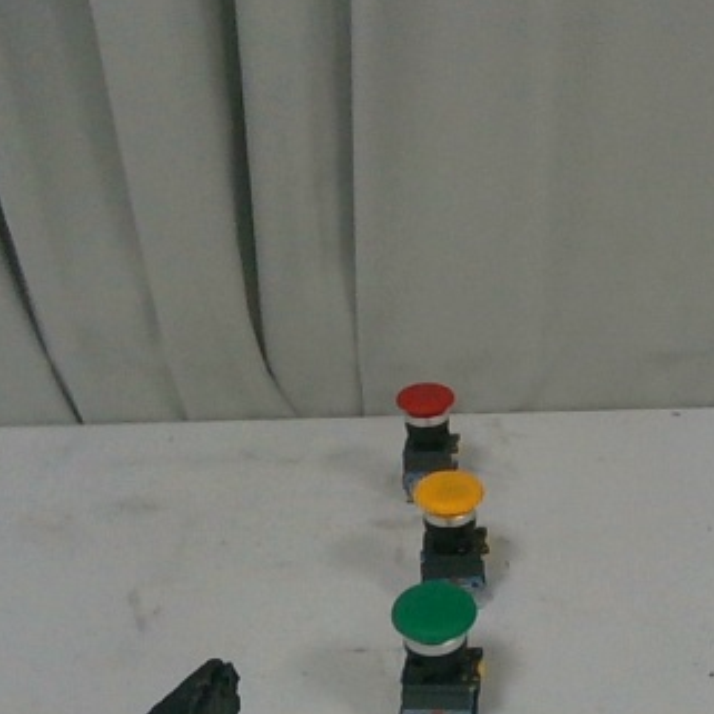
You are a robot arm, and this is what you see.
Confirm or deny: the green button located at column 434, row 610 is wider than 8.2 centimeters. No.
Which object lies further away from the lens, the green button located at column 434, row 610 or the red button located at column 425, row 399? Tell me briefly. The red button is deeper.
